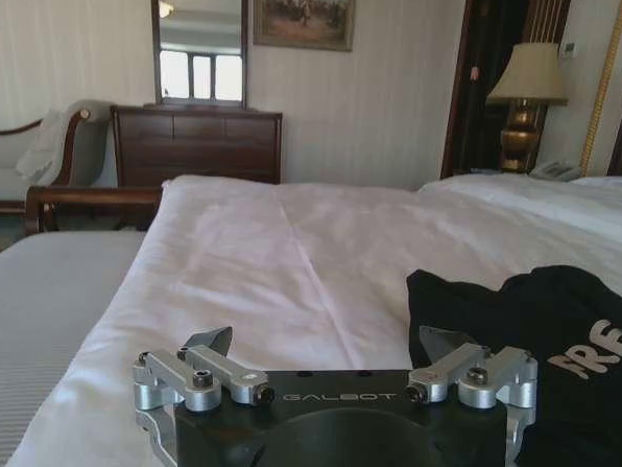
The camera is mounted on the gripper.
* **point (549, 114) camera depth:** 256 centimetres
* **farther of point (306, 236) and point (499, 13):** Point (499, 13)
* **distance from camera to point (343, 311):** 54 centimetres
* **point (336, 90) camera distance:** 347 centimetres
* **estimated 3D distance, point (549, 114) to point (8, 106):** 374 centimetres
* **point (8, 106) depth from viewpoint:** 300 centimetres
* **camera-to-point (297, 10) distance:** 323 centimetres
